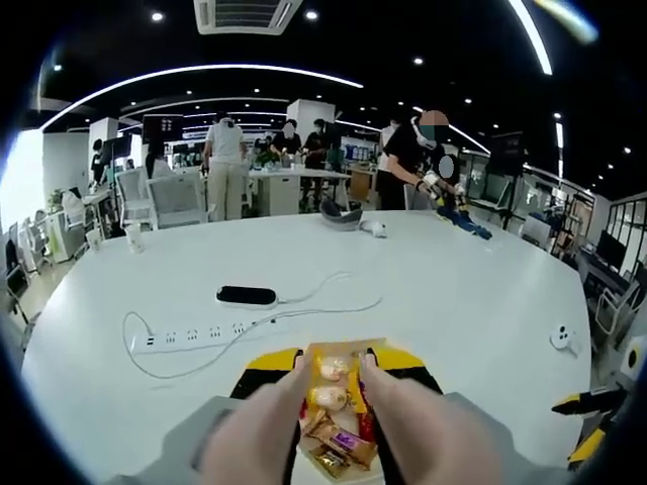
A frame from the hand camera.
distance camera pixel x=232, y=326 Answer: approx. 313 mm
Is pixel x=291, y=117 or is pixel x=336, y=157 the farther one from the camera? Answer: pixel x=291, y=117
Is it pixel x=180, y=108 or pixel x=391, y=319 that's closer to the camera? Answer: pixel x=391, y=319
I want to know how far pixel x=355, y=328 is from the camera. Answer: approx. 345 mm
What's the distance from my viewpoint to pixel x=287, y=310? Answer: approx. 371 mm
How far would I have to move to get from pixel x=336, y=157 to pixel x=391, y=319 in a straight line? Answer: approx. 3708 mm
